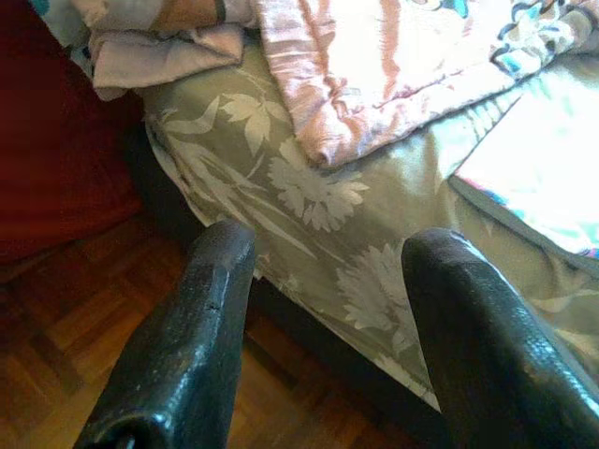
From the lens, the surface at 397,217 is about 35.3 centimetres away.
From the lens, the surface at 249,216 is about 46.7 centimetres away.
From the lens, the surface at 547,144 is about 39.7 centimetres away.
From the lens, the surface at 223,53 is about 40.1 centimetres away.
From the lens, the surface at 124,85 is about 41.6 centimetres away.
From the lens, the surface at 477,135 is about 39.2 centimetres away.
The depth at the surface at 544,46 is 49.3 centimetres.
